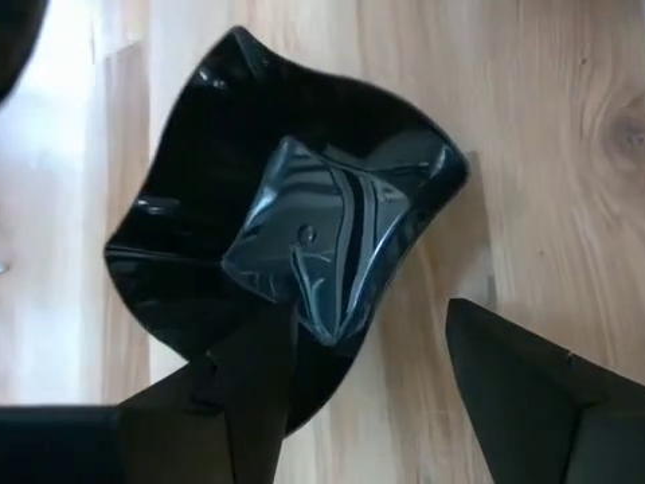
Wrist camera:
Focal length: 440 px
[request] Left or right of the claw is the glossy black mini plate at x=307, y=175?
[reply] left
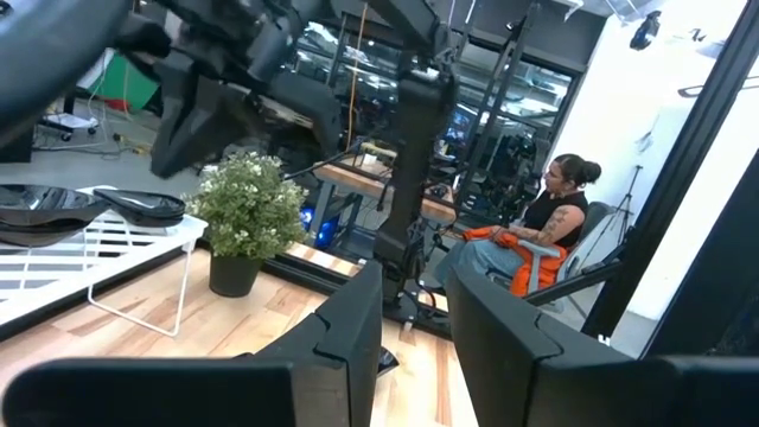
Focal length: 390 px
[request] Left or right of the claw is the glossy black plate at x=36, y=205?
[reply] left
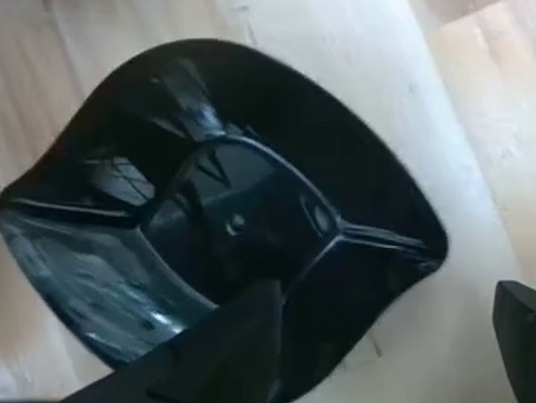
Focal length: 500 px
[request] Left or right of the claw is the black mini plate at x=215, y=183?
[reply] left
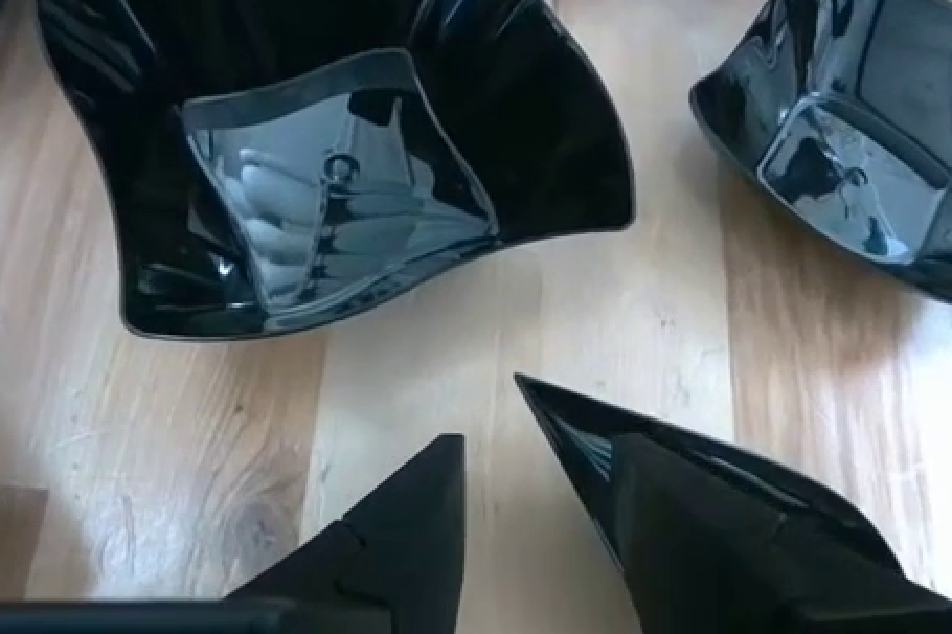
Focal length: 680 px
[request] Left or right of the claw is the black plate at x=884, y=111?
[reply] right
